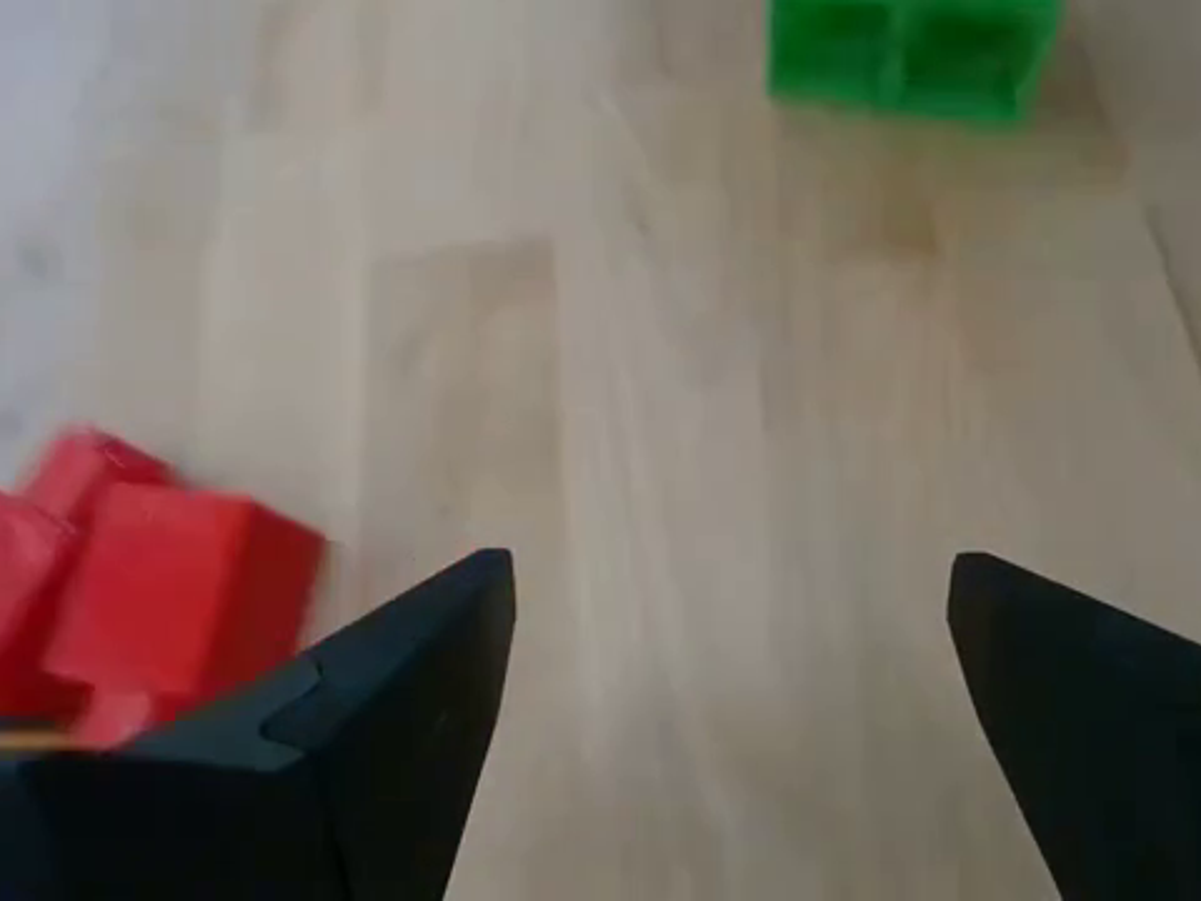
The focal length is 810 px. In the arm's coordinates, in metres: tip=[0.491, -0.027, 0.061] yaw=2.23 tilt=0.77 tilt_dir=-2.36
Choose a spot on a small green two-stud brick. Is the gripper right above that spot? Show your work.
Small green two-stud brick: pixel (924, 58)
Where the gripper would land: (748, 672)
Error right in the image ≈ 0.049 m
Error up in the image ≈ 0.140 m
Image right, in the arm's axes = (cos(yaw), sin(yaw)) = (cos(2.23), sin(2.23)) = (-0.612, 0.790)
Image up, in the arm's axes = (-sin(yaw), cos(yaw)) = (-0.790, -0.612)
Move = error right × image right + error up × image up = 0.049 × (-0.612, 0.790) + 0.140 × (-0.790, -0.612) = (-0.141, -0.047) m
Goal = tip + move = (0.491, -0.027) + (-0.141, -0.047) = (0.350, -0.074) m
Length of the move = √((-0.141)² + (-0.047)²) = 0.149 m
Lined up (within 0.02 m)? 0.149 ≥ 0.02, so no
